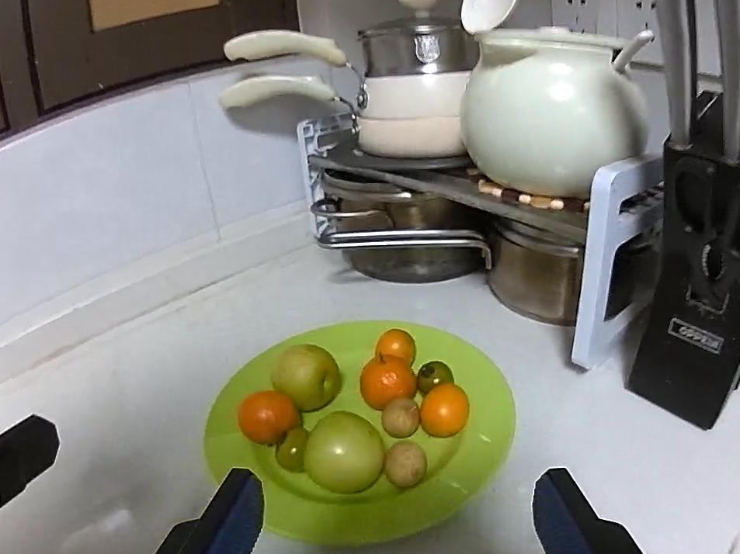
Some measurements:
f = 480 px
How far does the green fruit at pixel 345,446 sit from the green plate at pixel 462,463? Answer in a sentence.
The distance of the green plate at pixel 462,463 from the green fruit at pixel 345,446 is about 2.9 inches.
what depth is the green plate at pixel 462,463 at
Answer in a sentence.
The green plate at pixel 462,463 appears at a camera distance of 11.4 inches.
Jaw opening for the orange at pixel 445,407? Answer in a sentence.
Edge to edge, the orange at pixel 445,407 spans 1.3 inches.
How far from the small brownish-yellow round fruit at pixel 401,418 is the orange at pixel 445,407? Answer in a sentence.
The orange at pixel 445,407 and the small brownish-yellow round fruit at pixel 401,418 are 1.2 inches apart.
